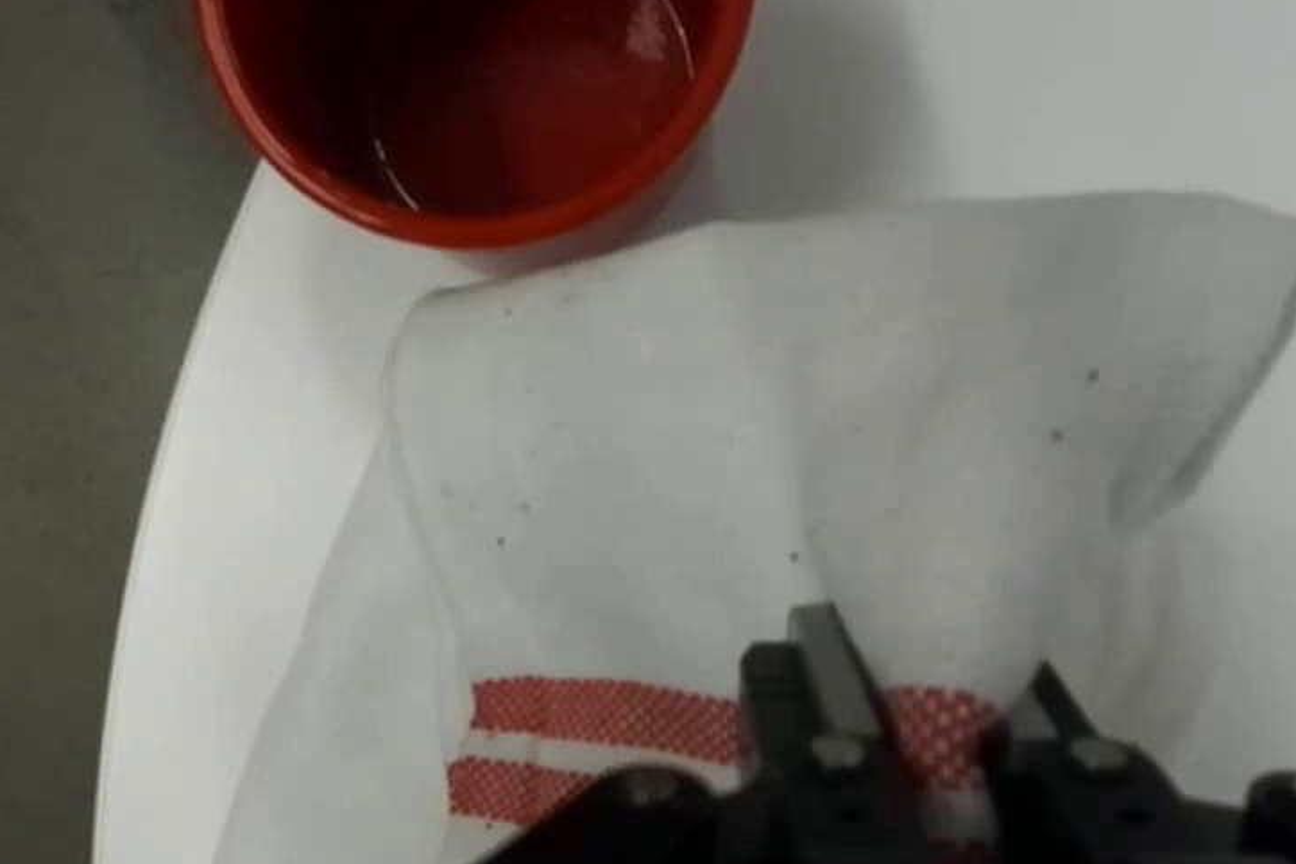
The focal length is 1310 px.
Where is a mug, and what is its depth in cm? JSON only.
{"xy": [496, 68], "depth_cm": 29.1}
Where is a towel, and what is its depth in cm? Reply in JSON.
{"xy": [641, 464], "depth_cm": 18.1}
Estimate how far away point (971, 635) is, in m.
0.147
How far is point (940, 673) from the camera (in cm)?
14.6
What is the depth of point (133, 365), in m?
1.021
